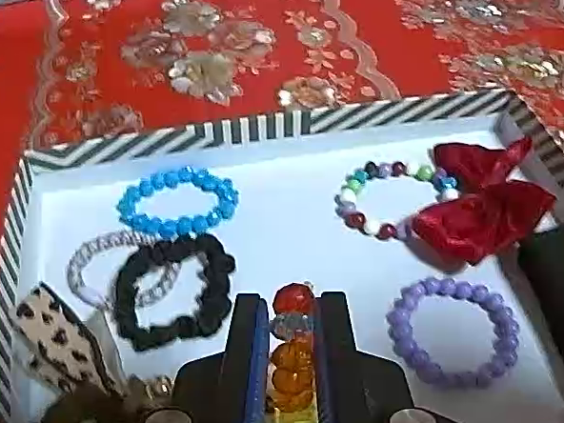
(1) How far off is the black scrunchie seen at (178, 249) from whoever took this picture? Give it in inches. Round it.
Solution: 12 inches
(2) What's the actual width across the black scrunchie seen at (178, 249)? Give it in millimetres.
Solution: 62 millimetres
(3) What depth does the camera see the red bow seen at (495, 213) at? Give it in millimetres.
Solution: 323 millimetres
